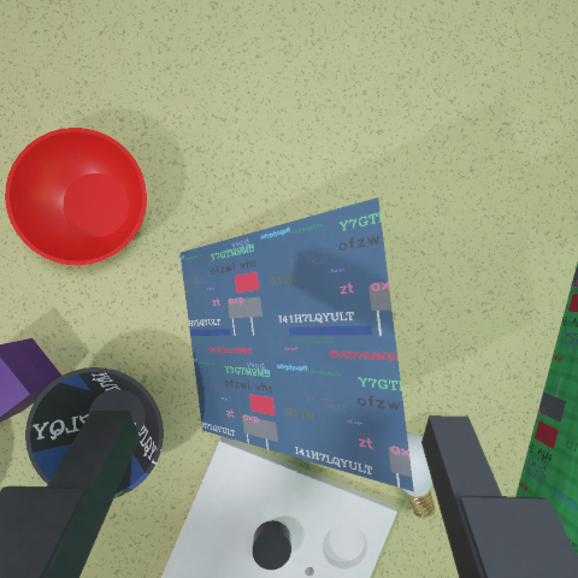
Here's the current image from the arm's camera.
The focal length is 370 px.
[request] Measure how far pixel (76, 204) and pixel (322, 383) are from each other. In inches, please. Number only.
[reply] 8.8
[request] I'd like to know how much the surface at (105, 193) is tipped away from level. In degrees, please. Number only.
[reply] 0
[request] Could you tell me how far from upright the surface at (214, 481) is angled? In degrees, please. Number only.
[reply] 90
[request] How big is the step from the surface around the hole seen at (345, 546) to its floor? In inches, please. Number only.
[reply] 0.3
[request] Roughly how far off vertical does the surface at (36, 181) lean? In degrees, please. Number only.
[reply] 33
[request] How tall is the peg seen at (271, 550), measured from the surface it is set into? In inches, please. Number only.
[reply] 0.5
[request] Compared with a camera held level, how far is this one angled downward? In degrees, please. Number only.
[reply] 89
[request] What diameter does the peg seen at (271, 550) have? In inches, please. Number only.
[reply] 1.1
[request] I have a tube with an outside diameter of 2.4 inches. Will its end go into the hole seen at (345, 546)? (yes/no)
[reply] no
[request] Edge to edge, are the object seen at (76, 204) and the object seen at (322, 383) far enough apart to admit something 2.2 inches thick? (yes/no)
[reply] no
